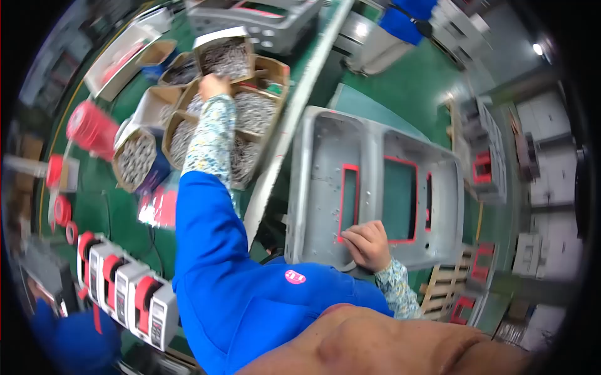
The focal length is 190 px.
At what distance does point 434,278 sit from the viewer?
1431 millimetres

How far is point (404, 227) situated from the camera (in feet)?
2.173

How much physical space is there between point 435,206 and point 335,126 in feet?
1.653

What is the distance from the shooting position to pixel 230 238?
247 millimetres

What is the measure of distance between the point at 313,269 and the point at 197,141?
29.4 centimetres

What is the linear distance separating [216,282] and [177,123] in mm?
475

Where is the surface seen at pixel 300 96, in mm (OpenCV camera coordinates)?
(14, -333, 589)

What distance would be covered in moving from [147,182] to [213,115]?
0.978ft

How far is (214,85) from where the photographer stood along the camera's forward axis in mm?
355

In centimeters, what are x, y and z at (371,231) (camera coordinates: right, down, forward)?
(13.9, 6.7, 33.5)

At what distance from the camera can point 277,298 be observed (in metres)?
0.196

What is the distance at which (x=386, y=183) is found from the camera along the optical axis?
25.65 inches

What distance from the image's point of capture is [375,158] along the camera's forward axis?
0.423 meters

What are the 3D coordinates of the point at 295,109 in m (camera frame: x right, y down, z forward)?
(-0.001, -0.279, 0.583)

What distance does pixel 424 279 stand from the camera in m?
1.543

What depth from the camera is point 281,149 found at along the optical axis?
1.856ft

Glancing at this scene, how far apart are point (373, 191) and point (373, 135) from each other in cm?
13.8
